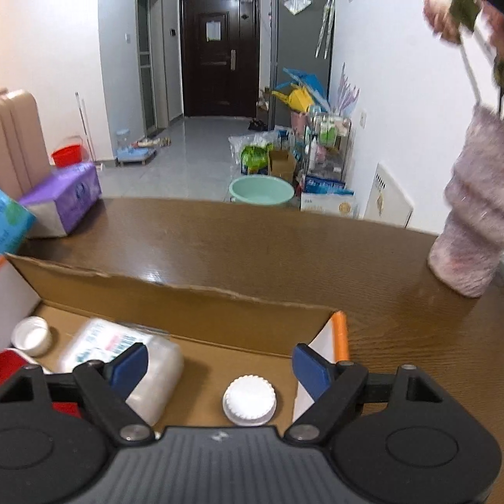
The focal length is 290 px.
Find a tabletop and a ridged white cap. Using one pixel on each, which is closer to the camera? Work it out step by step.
Tabletop: at (259, 247), depth: about 35.7 cm
Ridged white cap: at (249, 400), depth: about 19.7 cm
Depths: 19.7 < 35.7
Closer to the camera: ridged white cap
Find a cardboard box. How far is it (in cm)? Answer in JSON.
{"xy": [181, 310], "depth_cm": 22.7}
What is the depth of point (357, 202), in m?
1.387
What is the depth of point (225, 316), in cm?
22.0
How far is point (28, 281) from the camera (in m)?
0.264
